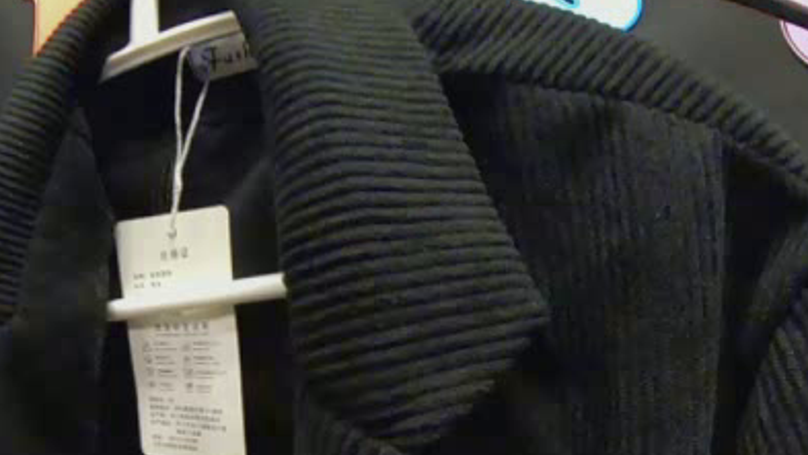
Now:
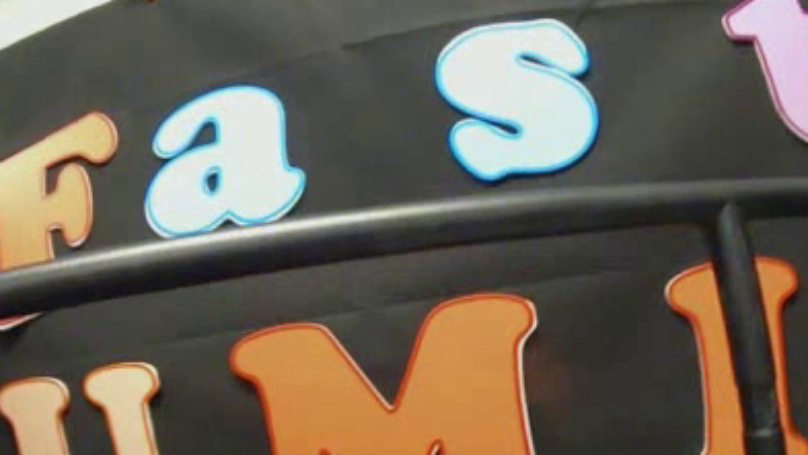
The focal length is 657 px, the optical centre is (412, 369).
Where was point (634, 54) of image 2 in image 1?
out of view
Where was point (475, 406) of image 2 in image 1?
hidden
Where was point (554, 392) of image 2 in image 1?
hidden
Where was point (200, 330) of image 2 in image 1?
hidden
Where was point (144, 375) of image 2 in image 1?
hidden
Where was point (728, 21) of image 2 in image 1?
out of view
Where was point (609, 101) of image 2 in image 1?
out of view
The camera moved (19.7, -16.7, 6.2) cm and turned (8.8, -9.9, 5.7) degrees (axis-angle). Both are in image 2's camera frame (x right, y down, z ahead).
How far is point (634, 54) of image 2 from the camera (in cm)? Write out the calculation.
Same point in image 1: out of view, so can't triangulate
Depth by eye: about 80.2 cm
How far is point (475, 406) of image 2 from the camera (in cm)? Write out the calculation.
Same point in image 1: hidden, so can't triangulate
Depth by eye: about 83.1 cm
